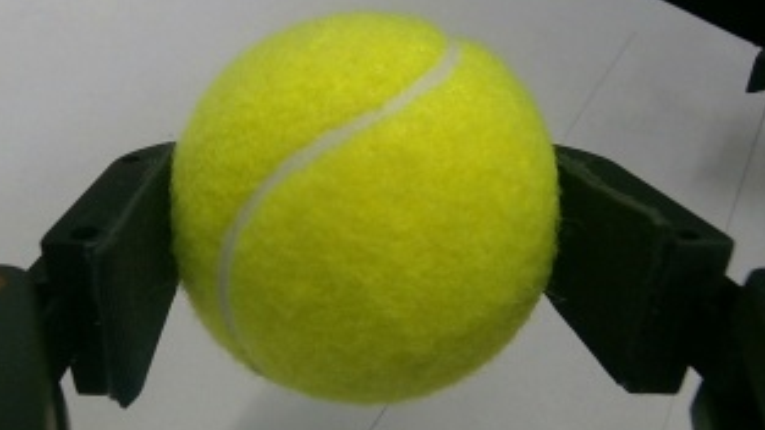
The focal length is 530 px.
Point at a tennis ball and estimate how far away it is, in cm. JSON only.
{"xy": [362, 172], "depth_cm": 7.6}
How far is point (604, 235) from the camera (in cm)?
8.8
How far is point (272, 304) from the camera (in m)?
0.083
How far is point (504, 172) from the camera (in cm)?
8.1
